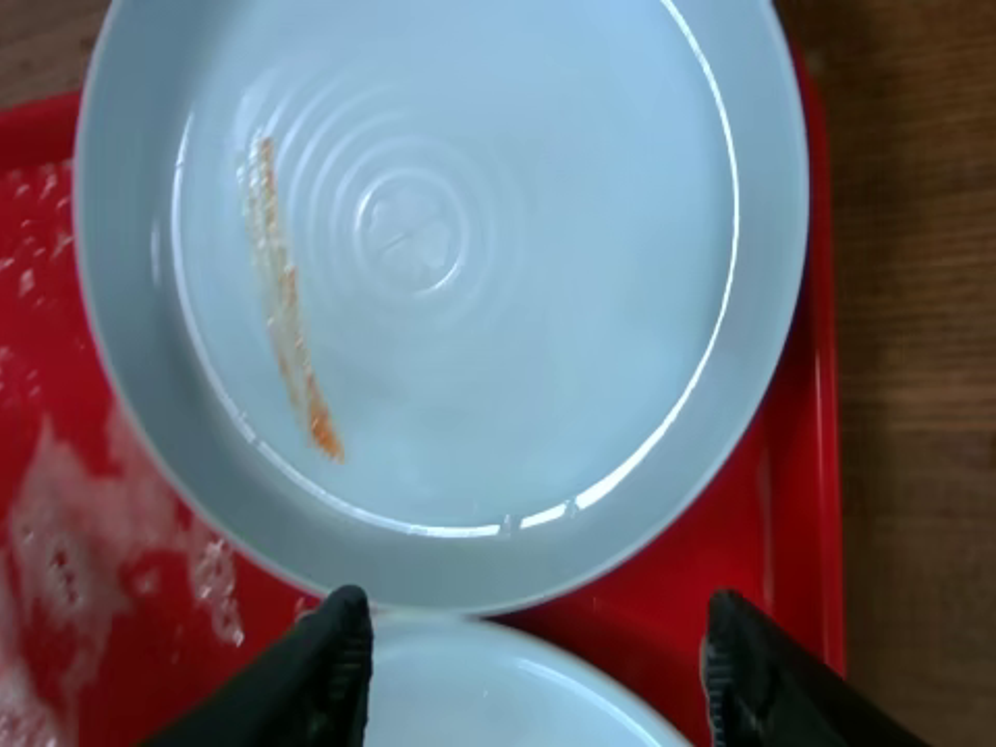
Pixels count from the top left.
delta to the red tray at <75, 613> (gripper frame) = left 158 mm, down 98 mm, forward 99 mm
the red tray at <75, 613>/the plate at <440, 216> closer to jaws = plate
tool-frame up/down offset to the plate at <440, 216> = up 35 mm
